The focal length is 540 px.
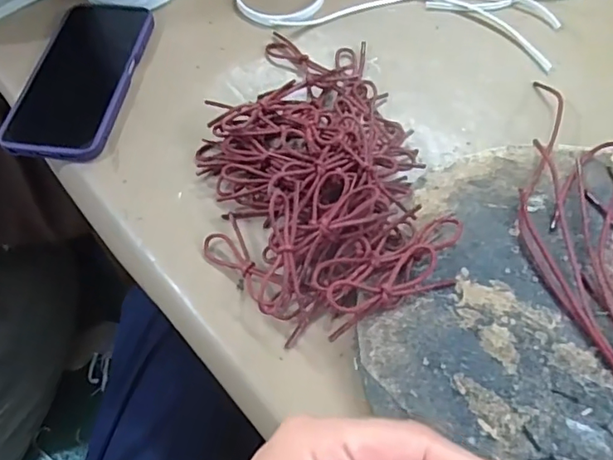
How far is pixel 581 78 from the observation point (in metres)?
0.42

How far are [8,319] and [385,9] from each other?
64.1 centimetres

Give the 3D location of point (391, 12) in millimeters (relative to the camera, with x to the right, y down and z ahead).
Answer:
(72, -184, 460)

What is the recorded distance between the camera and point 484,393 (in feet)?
0.98

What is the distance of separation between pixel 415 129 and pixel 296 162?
0.365ft

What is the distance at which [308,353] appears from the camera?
323 mm

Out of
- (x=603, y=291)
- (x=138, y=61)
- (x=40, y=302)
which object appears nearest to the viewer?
(x=603, y=291)

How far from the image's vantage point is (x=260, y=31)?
45.1cm

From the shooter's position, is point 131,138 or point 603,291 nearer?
point 603,291

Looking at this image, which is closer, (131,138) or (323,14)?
(131,138)

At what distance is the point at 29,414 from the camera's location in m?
0.90

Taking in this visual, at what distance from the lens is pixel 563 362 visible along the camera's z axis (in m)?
0.31

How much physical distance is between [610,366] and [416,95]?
22.8 cm

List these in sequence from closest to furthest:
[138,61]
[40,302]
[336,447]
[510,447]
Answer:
[336,447] < [510,447] < [138,61] < [40,302]

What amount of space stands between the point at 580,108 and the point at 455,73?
0.307 feet

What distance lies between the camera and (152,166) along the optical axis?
388mm

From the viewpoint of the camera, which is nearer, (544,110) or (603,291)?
(603,291)

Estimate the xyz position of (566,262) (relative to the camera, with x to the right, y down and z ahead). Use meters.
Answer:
(0.156, 0.019, 0.335)

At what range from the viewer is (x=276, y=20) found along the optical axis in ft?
1.49

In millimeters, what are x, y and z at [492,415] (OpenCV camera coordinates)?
(97, 97, 294)

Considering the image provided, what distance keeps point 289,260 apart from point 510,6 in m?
0.30

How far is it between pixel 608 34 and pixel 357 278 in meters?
0.31

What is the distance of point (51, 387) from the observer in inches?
36.53
